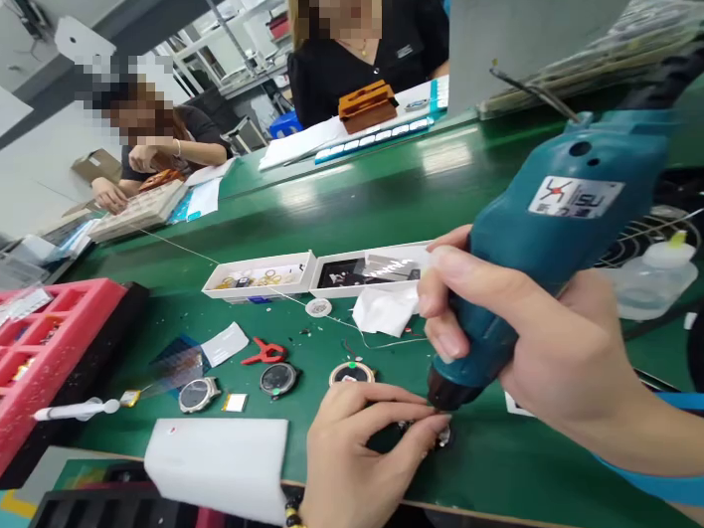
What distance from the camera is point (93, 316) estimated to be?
374mm

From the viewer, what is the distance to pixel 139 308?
493 millimetres

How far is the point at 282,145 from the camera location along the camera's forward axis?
0.946 metres

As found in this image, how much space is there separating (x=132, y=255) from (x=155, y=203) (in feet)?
0.856

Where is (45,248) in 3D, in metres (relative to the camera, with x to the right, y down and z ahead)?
(-1.027, -0.076, 0.902)

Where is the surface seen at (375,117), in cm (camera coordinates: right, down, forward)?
(4.7, -45.1, 79.6)

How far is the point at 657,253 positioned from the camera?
0.237m

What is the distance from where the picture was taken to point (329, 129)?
894mm

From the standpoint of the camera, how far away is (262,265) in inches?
18.44

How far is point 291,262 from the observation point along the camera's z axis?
45.8 cm

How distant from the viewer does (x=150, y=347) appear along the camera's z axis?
0.440 m

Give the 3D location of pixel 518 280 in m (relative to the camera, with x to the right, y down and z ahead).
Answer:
(0.060, 0.009, 0.126)

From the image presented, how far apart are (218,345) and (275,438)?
0.596 ft

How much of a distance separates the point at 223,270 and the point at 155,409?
10.73 inches

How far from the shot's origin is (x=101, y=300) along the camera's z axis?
0.390 m
